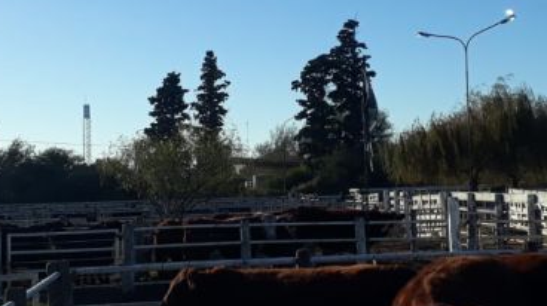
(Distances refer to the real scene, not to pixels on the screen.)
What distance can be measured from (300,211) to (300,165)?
44.9 metres

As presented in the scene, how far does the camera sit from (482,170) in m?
35.1

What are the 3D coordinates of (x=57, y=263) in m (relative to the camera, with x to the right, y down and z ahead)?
(-1.75, 0.90, 7.88)

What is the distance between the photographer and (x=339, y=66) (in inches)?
2640

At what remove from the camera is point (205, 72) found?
76.1 meters

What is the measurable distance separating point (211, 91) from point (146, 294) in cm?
5861

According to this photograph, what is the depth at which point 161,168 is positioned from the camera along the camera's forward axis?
126 ft

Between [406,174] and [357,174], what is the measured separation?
21432mm

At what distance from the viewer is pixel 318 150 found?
64.8 meters

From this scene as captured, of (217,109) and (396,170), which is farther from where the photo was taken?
(217,109)

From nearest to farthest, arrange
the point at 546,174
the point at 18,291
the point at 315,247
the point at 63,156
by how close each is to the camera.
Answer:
the point at 18,291 < the point at 315,247 < the point at 546,174 < the point at 63,156

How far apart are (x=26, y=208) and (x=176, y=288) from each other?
33090 mm

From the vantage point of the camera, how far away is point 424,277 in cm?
696

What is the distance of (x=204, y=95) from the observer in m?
75.8

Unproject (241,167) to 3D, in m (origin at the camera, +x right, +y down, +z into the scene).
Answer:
(-2.00, 0.88, 60.42)

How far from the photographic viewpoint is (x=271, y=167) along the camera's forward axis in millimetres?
69661

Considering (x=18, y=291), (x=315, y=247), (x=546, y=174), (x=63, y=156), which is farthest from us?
(x=63, y=156)

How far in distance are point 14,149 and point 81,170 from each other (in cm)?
470

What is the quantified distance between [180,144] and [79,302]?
2268cm

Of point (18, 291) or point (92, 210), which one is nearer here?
point (18, 291)

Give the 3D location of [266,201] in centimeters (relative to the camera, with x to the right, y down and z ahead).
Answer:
(-23, 174, 3450)

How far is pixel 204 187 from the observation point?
39506 mm
